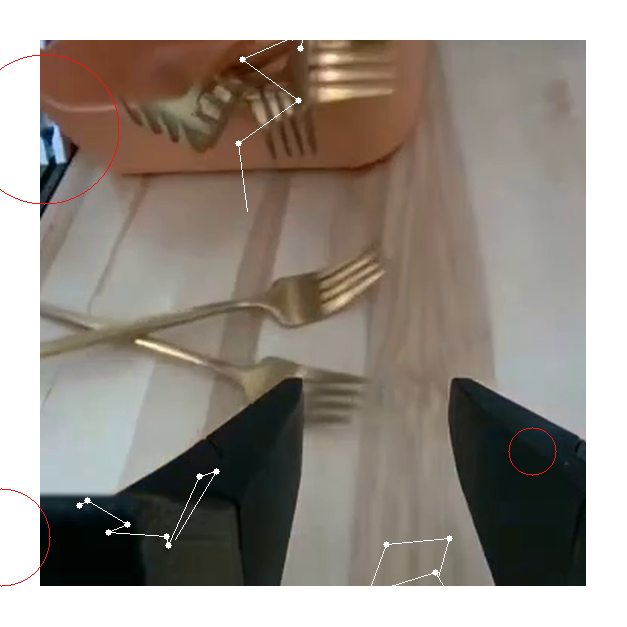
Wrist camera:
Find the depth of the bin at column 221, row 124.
Approximately 7.4 inches.
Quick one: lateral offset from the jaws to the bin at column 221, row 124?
Left by 2.2 inches.
